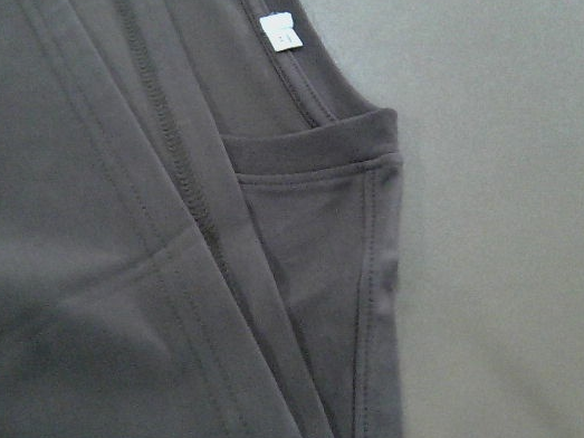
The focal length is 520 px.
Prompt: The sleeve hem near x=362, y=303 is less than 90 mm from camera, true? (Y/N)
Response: N

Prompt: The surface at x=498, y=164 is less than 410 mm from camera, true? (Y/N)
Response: Y

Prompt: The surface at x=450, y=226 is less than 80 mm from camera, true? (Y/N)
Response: N

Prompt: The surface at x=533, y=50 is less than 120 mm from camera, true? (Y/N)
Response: N

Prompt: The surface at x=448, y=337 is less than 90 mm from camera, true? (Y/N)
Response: N

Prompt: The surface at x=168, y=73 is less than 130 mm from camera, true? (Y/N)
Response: N

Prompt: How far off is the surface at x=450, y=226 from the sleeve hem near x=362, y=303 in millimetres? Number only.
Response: 43

